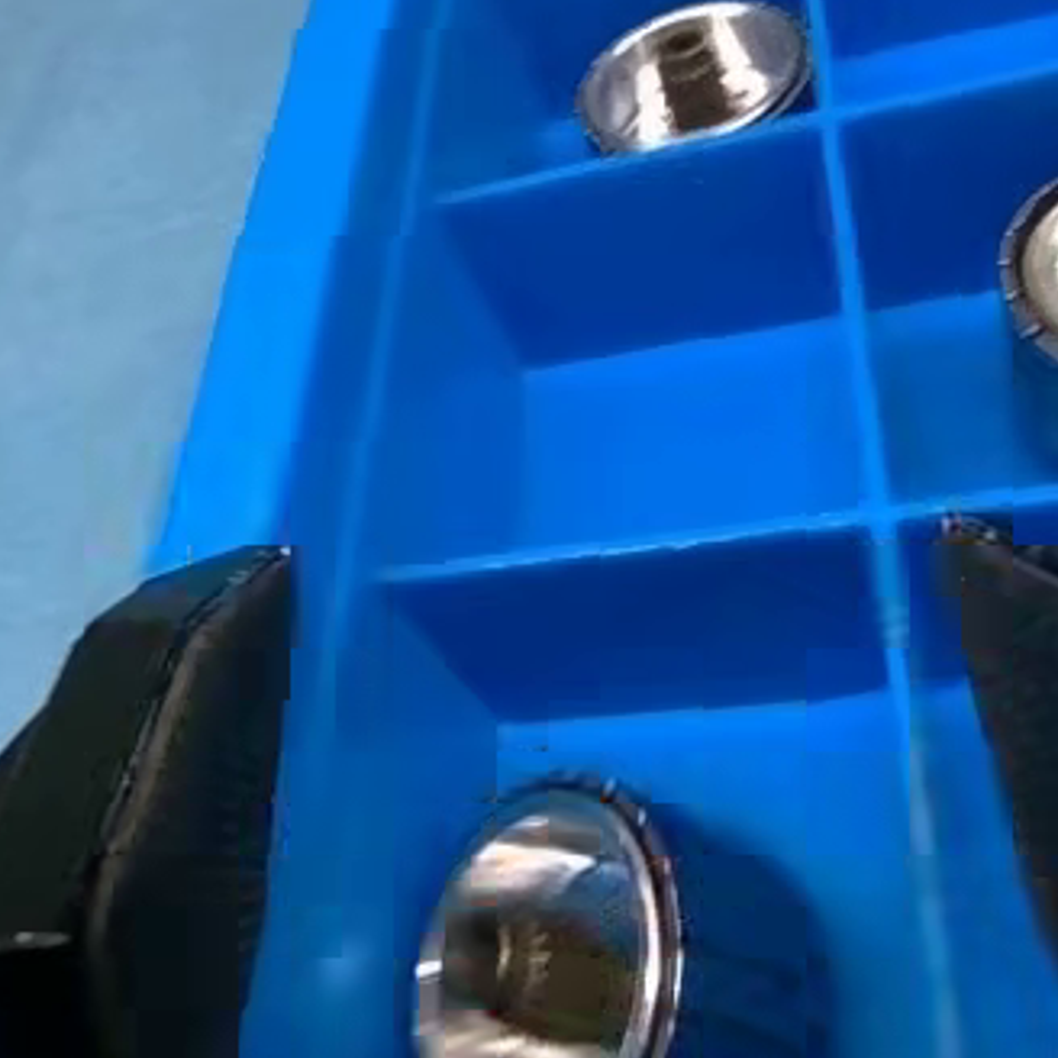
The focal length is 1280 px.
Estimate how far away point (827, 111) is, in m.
0.159
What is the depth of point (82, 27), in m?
0.335
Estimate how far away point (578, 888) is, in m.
0.116
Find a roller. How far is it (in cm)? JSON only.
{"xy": [562, 1008], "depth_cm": 11.1}
